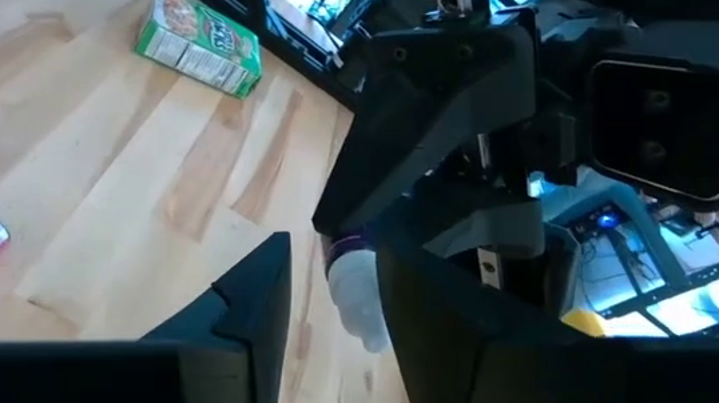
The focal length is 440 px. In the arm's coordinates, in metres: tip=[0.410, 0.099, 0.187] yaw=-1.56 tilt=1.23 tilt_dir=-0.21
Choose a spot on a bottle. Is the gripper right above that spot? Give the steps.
Bottle: at (350, 255)
Going straight down, the gripper lands at: (330, 265)
Gap right in the image ≈ 0.006 m
Gap up in the image ≈ 0.005 m
Image right, in the arm's axes = (cos(yaw), sin(yaw)) = (cos(-1.56), sin(-1.56)) = (0.011, -1.000)
Image up, in the arm's axes = (-sin(yaw), cos(yaw)) = (1.000, 0.011)
Move = gap right · image right + gap up · image up = 0.006 · (0.011, -1.000) + 0.005 · (1.000, 0.011) = (0.005, -0.006) m
Target = tip + move = (0.410, 0.099) + (0.005, -0.006) = (0.415, 0.093) m
Length of the move = √(0.005² + (-0.006)²) = 0.008 m
Lined up (within 0.02 m)? 0.008 < 0.02, so yes
